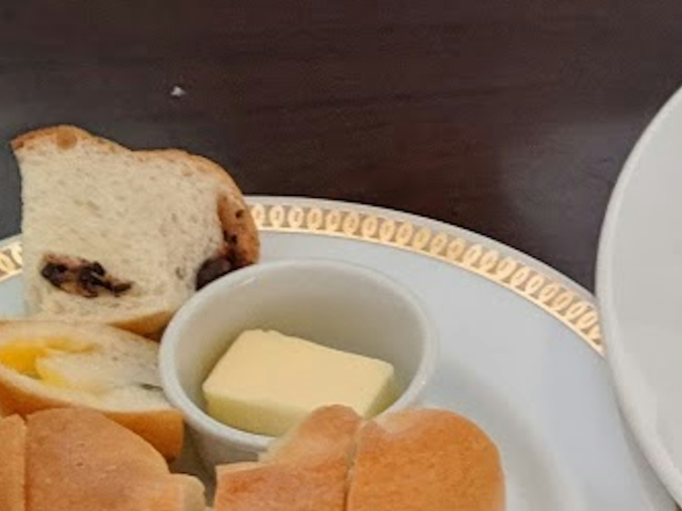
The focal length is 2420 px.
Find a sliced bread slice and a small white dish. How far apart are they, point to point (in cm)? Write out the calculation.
Sliced bread slice: pixel (123, 228), depth ≈ 60.4 cm
Small white dish: pixel (291, 313), depth ≈ 59.2 cm
Offset in the image plane ≈ 4.9 cm
Depth offset = 60.4 - 59.2 = 1.2 cm
Distance = √(offset in the image plane² + depth offset²) = √(4.9² + 1.2²) = 5.0 cm
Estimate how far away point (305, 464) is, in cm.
51.8
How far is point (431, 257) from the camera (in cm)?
61.8
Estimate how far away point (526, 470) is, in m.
0.576
